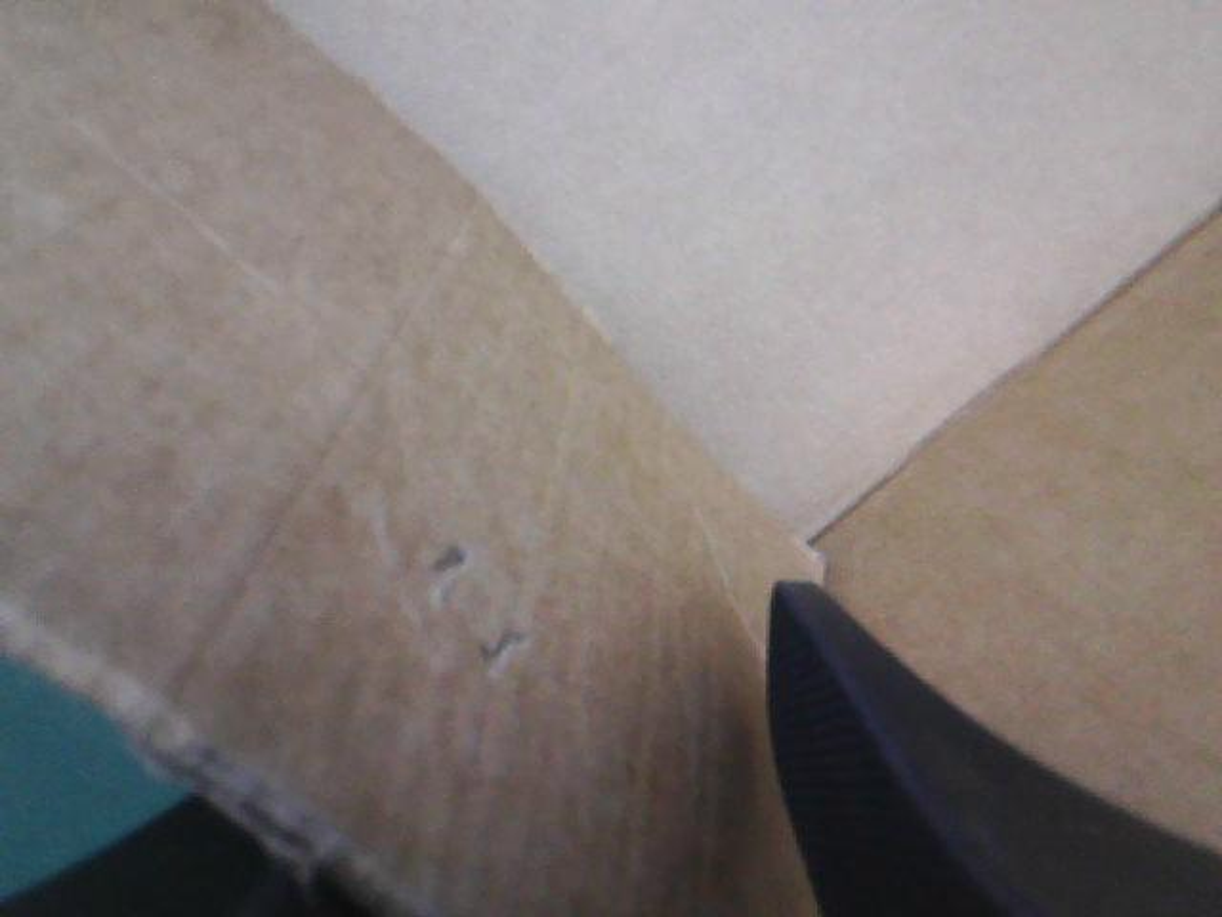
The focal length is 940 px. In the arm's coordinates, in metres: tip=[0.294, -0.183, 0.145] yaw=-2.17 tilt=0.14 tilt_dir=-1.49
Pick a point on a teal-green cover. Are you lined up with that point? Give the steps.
Teal-green cover: at (50, 795)
Going straight down, the gripper lands at: (615, 659)
Error right in the picture ≈ -0.107 m
Error up in the picture ≈ -0.061 m
Picture right, in the arm's axes = (cos(yaw), sin(yaw)) = (cos(-2.17), sin(-2.17)) = (-0.564, -0.826)
Picture up, in the arm's axes = (-sin(yaw), cos(yaw)) = (0.826, -0.564)
Move = error right × picture right + error up × picture up = -0.107 × (-0.564, -0.826) + (-0.061) × (0.826, -0.564) = (0.010, 0.123) m
Target = tip + move = (0.294, -0.183) + (0.010, 0.123) = (0.304, -0.060) m
Length of the move = √(0.010² + 0.123²) = 0.123 m
Lined up (within 0.02 m)? 0.123 ≥ 0.02, so no
